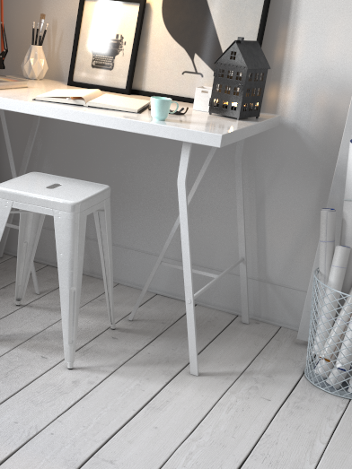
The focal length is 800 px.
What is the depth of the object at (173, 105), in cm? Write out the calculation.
Endpoints: (151, 98), (187, 111)
True size ≈ 12.6 cm
Apparent size = √((187 − 151)² + (111 − 98)²) = 38 px
Distance = focal length × true size / apparent size = 800 × 12.6 / 38 = 265.3 cm
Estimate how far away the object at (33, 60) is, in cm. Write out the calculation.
Endpoints: (35, 45), (35, 79)
True size ≈ 13.7 cm
Apparent size = 79 − 45 = 34 px
Distance = focal length × true size / apparent size = 800 × 13.7 / 34 = 322.4 cm
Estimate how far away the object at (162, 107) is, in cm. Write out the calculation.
Endpoints: (162, 96), (162, 121)
True size ≈ 7.6 cm
Apparent size = 121 − 96 = 25 px
Distance = focal length × true size / apparent size = 800 × 7.6 / 25 = 243.2 cm
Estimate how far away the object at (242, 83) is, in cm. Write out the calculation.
Endpoints: (246, 40), (231, 118)
True size ≈ 25.9 cm
Apparent size = √((246 − 231)² + (118 − 40)²) = 79 px
Distance = focal length × true size / apparent size = 800 × 25.9 / 79 = 262.3 cm
